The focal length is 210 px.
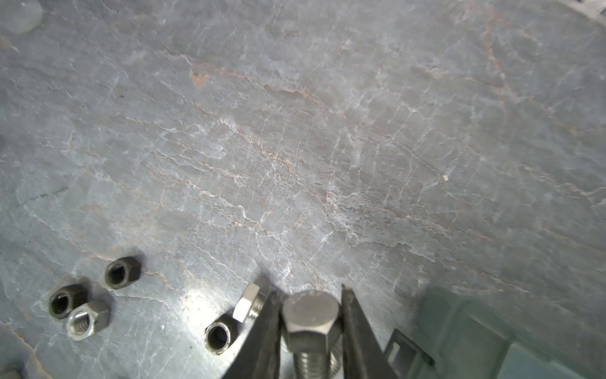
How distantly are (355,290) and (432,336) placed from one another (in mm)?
60

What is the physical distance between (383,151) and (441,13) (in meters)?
0.136

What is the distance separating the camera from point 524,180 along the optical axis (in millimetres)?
166

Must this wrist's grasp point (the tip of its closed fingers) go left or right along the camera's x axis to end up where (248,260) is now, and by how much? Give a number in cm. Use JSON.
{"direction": "left", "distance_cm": 4.9}

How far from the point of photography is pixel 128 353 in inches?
6.64

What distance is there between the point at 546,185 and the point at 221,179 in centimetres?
26.1

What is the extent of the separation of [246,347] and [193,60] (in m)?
0.234

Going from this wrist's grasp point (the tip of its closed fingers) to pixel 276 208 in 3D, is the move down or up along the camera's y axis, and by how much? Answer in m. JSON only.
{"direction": "up", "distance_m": 0.031}

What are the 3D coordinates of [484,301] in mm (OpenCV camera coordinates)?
(127, 79, 154)

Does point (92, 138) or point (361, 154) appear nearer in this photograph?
point (361, 154)

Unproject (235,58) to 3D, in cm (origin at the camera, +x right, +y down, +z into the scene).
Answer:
(-7.0, -11.4, 20.7)

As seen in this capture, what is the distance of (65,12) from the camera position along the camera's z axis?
0.768 feet

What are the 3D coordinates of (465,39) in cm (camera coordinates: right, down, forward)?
(14.2, -12.1, 19.1)

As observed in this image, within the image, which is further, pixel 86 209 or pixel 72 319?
pixel 86 209

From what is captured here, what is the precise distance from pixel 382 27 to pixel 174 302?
0.288 meters

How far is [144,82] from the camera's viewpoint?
210 millimetres

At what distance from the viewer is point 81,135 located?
8.11 inches

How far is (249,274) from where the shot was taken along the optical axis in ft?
0.561

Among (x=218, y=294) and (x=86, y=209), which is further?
(x=86, y=209)

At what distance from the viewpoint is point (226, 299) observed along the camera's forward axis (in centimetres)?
16.9

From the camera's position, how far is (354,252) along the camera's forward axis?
0.548ft

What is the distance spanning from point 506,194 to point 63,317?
35.9cm

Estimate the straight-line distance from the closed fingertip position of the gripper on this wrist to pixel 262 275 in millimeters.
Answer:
85

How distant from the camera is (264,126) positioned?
0.192 m

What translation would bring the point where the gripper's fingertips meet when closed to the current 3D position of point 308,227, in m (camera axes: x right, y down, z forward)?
(0.001, -0.018, 0.078)
